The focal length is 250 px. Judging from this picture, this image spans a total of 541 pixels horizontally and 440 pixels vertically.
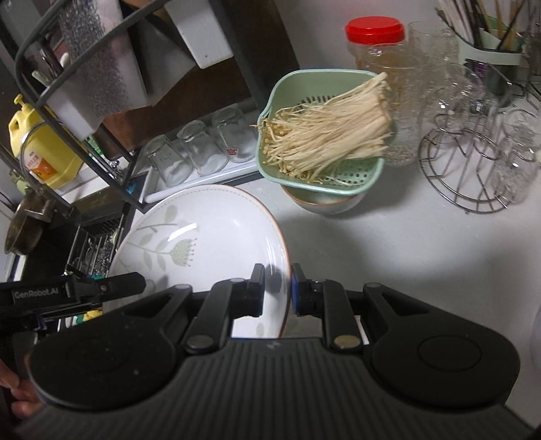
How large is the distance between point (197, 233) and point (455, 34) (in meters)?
0.448

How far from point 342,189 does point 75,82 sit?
351mm

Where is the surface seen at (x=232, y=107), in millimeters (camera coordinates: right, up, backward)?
(-64, 156, -366)

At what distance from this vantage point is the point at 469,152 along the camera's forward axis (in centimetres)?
29.2

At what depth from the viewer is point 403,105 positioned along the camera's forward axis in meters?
0.259

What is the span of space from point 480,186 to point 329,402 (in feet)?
1.183

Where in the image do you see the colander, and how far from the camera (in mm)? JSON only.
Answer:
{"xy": [338, 176], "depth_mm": 249}

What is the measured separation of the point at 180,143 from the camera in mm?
407

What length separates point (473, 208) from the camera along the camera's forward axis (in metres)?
0.251

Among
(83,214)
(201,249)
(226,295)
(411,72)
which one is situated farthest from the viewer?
(83,214)

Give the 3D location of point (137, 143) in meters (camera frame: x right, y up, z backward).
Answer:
(-0.258, 0.121, -0.413)

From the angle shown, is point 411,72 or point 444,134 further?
point 444,134

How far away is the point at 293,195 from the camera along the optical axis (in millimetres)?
266

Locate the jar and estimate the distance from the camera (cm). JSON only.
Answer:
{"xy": [375, 28], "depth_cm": 26.0}

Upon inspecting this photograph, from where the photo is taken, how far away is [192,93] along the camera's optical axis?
346 mm

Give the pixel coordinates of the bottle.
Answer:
[40,149]

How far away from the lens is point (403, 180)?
30.8 cm

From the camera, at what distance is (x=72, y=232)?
53.2cm

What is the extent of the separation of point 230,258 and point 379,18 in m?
0.393
